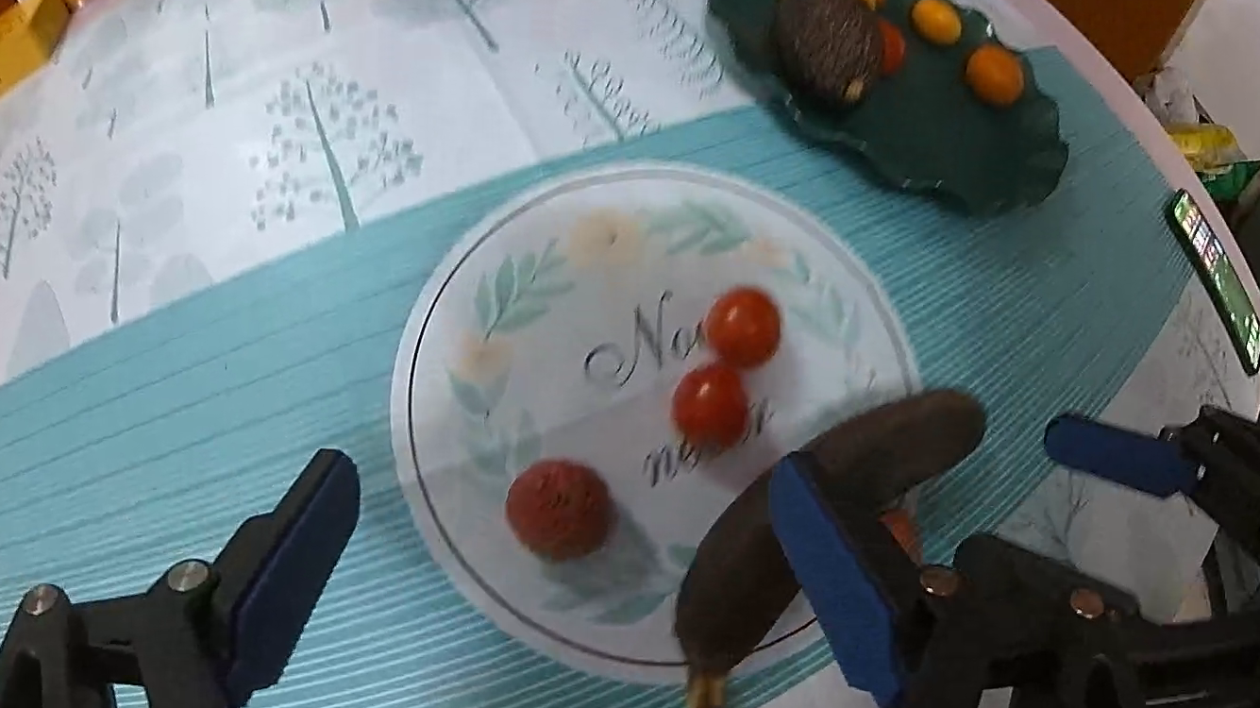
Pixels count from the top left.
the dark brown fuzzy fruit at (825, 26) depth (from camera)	9 in
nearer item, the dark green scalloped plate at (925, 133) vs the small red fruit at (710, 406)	The small red fruit
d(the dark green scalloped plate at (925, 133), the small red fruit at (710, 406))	8 in
